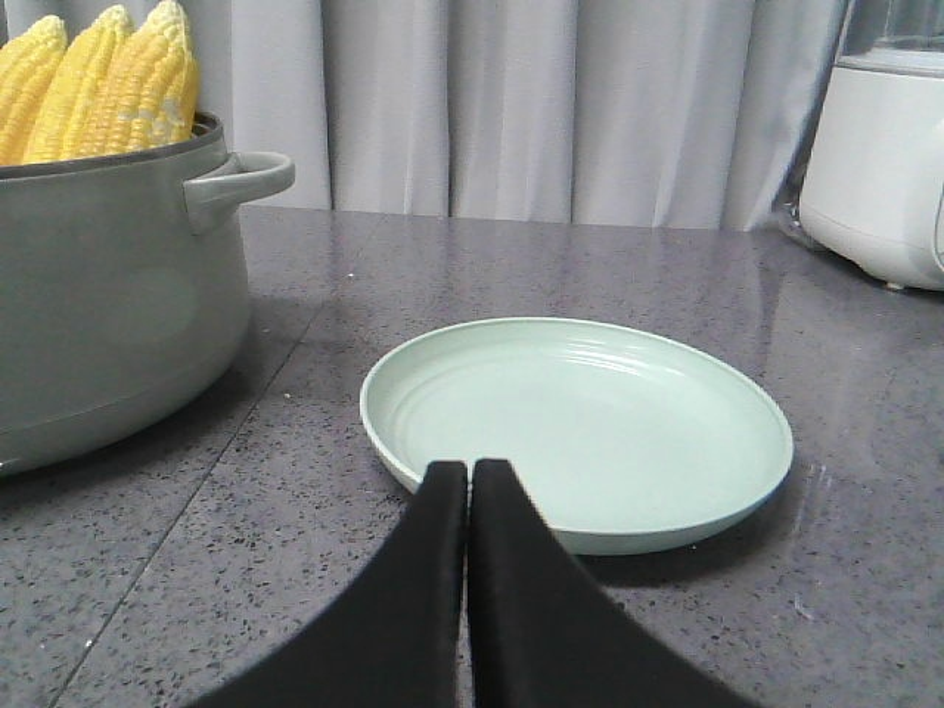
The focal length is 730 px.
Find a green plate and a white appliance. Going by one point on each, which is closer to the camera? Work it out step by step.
Green plate: at (592, 429), depth ≈ 36.4 cm
White appliance: at (887, 155), depth ≈ 56.6 cm
Comparison: 36.4 < 56.6
Closer to the camera: green plate
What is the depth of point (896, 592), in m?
0.28
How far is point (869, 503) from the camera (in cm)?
33.0
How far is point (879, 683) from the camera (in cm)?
23.9
